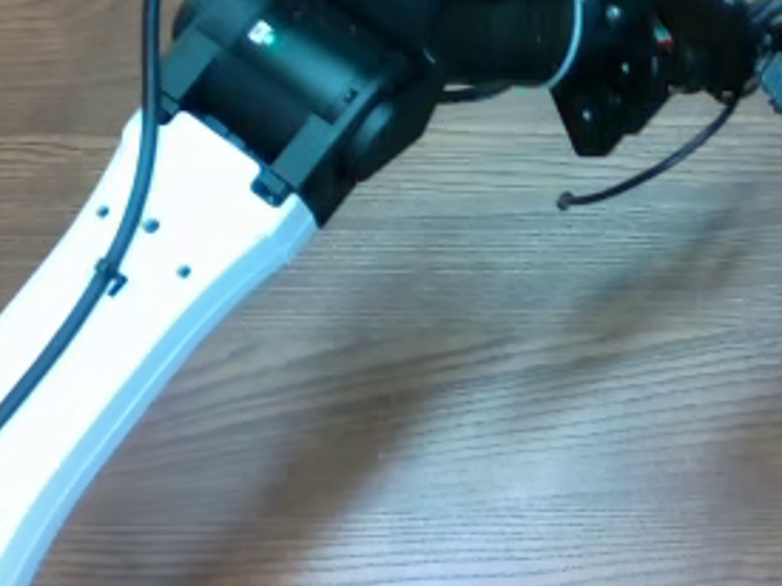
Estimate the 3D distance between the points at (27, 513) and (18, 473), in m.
0.01
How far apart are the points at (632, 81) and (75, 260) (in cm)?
22.8
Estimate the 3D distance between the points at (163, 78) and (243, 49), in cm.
2.8
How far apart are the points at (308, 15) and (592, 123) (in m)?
0.15
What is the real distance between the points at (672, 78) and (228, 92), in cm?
18.1
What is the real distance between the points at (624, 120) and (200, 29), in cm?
18.3
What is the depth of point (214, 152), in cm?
42.0
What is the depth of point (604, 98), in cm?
53.3
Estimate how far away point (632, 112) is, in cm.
52.1
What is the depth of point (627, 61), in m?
0.52
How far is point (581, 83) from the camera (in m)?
0.54
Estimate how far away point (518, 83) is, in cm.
52.6
